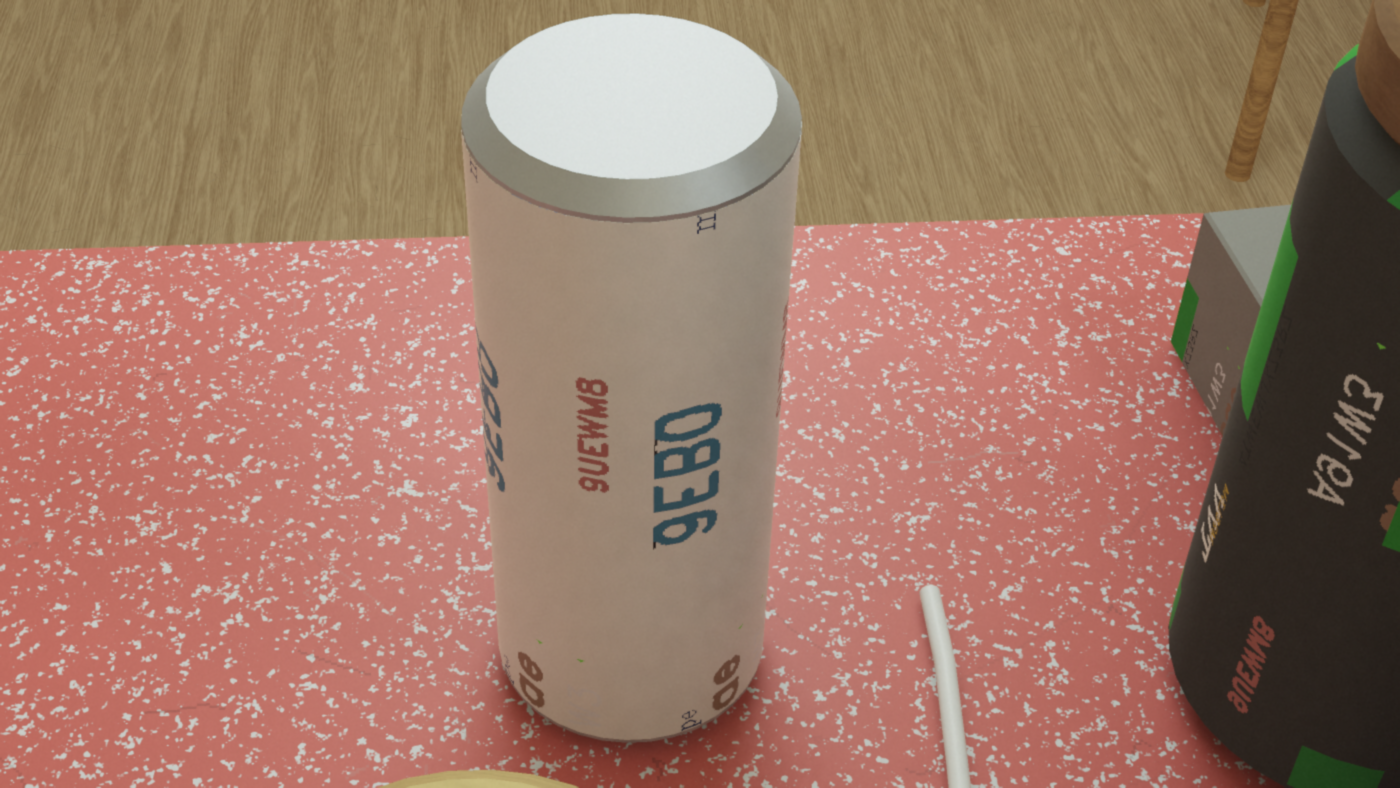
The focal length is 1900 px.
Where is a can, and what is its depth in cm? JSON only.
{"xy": [631, 362], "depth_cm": 29.6}
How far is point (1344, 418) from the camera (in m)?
0.303
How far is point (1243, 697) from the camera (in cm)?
35.2
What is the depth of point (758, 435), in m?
0.323
